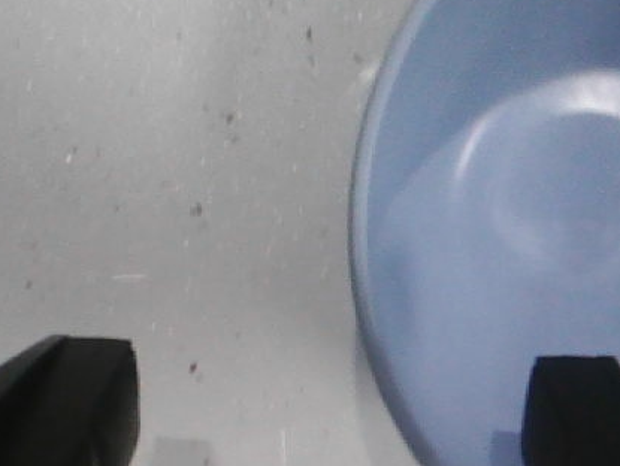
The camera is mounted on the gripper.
the spot at pixel column 60, row 242 depth value: 7 in
range the spot at pixel column 389, row 371 to the spot at pixel column 9, row 124: 4 in
depth of the spot at pixel column 480, row 159: 7 in
depth at the spot at pixel column 47, row 224: 7 in
